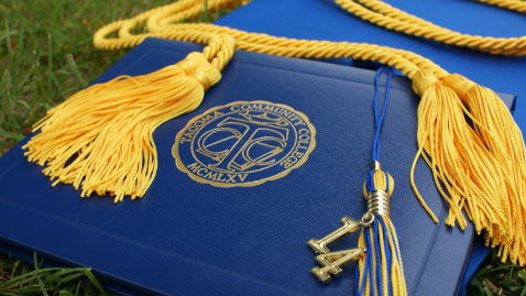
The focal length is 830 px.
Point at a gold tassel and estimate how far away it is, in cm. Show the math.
Pixel: (118, 128)
Endpoints: (45, 174), (215, 66)
Apparent span = √((215 − 45)² + (174 − 66)²) = 201 px
Physical span ≈ 10.0 cm
Depth = focal length × physical span ÷ apparent span = 830 × 10.0 ÷ 201 = 41.3 cm
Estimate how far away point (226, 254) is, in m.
0.349
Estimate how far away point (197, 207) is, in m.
0.367
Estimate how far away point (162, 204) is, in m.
0.372
